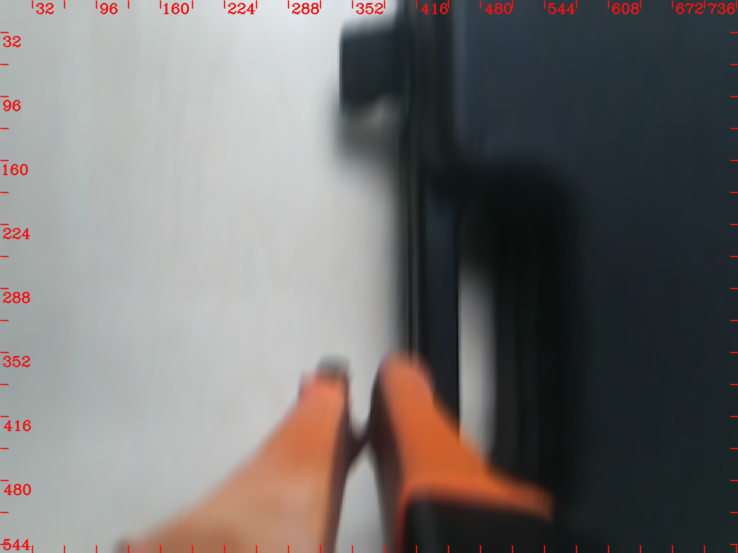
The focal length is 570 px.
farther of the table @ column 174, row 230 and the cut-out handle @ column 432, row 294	the table
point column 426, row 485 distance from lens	7.3 centimetres
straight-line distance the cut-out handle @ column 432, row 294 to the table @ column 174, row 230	9.6 centimetres
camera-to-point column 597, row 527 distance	16.8 centimetres
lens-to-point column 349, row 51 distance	19.1 centimetres
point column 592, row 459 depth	16.8 centimetres
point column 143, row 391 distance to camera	20.3 centimetres
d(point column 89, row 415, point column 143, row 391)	1.9 centimetres
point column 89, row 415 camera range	19.9 centimetres
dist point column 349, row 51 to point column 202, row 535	16.3 centimetres
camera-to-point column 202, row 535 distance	6.1 centimetres
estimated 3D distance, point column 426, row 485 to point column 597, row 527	12.3 centimetres
